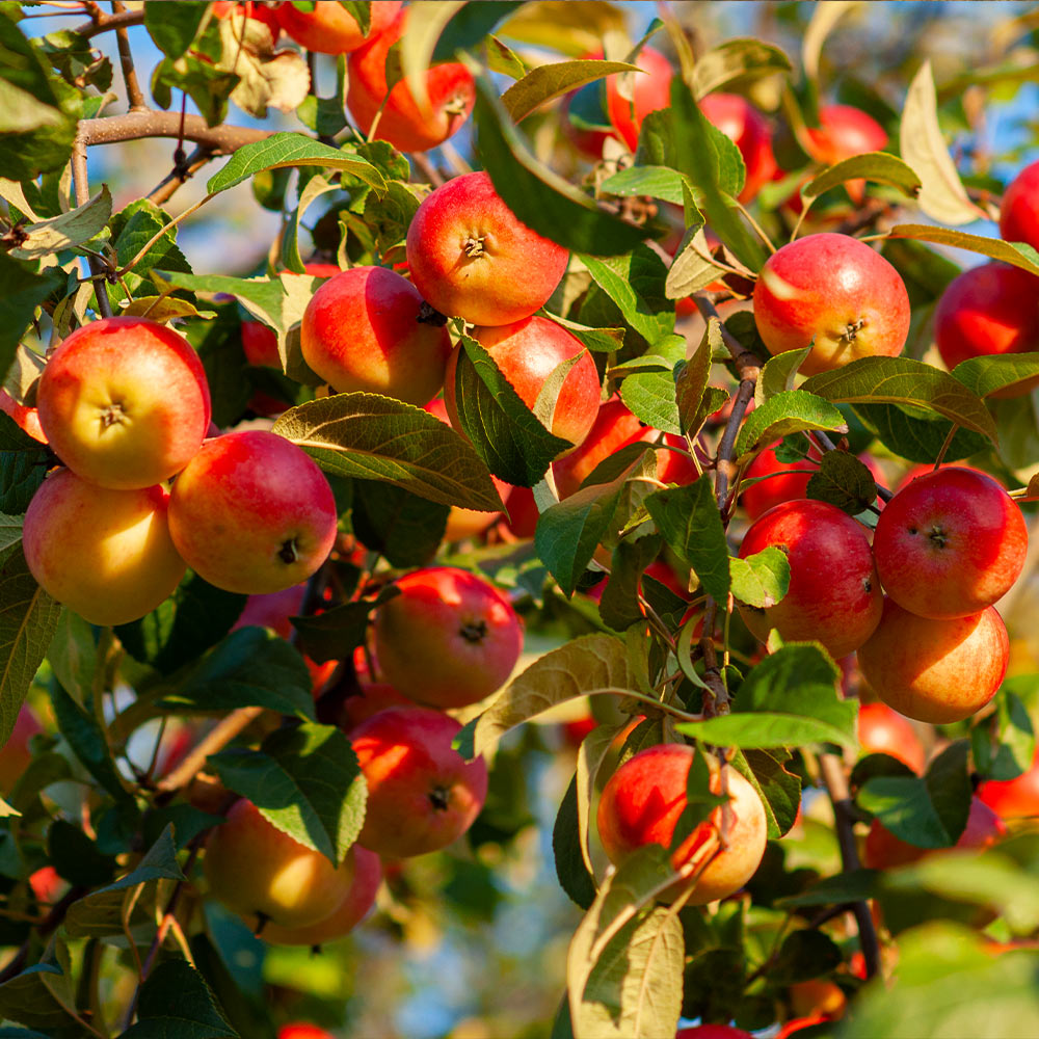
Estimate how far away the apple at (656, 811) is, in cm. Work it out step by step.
Edges: (608, 781), (760, 862)
Real span: about 5.2 cm
Apparent span = sqrt((760 - 608)^2 + (862 - 781)^2) = 172 px
Focal length: about 4330 px
Depth = focal length * real span / apparent span = 4330 * 5.2 / 172 = 130.9 cm
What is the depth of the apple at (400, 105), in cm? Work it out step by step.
Edges: (357, 48), (452, 136)
Real span: about 4.5 cm
Apparent span = sqrt((452 - 357)^2 + (136 - 48)^2) = 129 px
Depth = focal length * real span / apparent span = 4330 * 4.5 / 129 = 151.0 cm
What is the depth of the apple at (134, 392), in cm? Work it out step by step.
Edges: (37, 403), (210, 403)
Real span: about 5.2 cm
Apparent span = 210 - 37 = 173 px
Depth = focal length * real span / apparent span = 4330 * 5.2 / 173 = 130.2 cm
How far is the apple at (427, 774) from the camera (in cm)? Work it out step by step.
Edges: (413, 706), (413, 858)
Real span: about 5.2 cm
Apparent span = 858 - 706 = 152 px
Depth = focal length * real span / apparent span = 4330 * 5.2 / 152 = 148.1 cm
